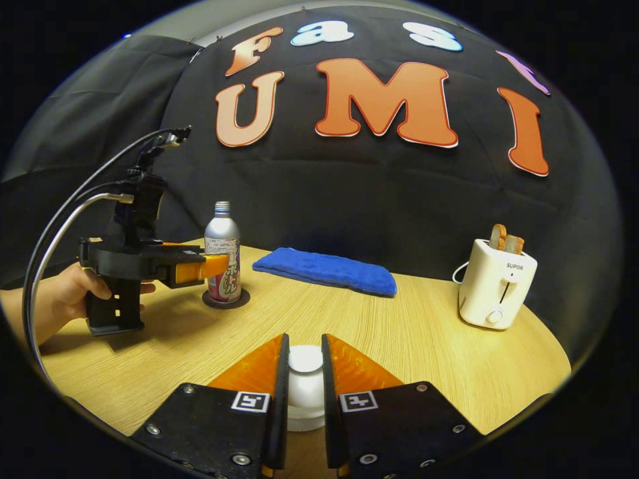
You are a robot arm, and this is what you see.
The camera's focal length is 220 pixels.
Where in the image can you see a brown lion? No brown lion in view
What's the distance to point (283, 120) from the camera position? 58 cm
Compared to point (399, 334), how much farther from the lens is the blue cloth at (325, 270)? 24 cm
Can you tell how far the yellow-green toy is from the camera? Not visible
